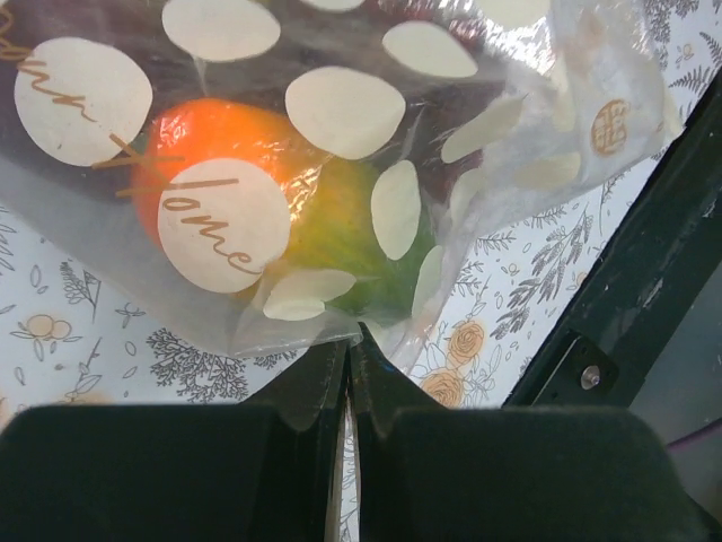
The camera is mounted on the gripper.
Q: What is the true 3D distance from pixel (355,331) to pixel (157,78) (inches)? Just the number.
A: 3.3
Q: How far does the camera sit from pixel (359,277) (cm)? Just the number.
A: 12.3
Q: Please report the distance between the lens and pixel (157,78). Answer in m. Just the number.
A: 0.106
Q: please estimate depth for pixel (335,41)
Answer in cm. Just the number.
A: 11.6
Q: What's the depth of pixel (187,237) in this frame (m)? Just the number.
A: 0.107
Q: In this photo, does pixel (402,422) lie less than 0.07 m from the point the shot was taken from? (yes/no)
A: yes
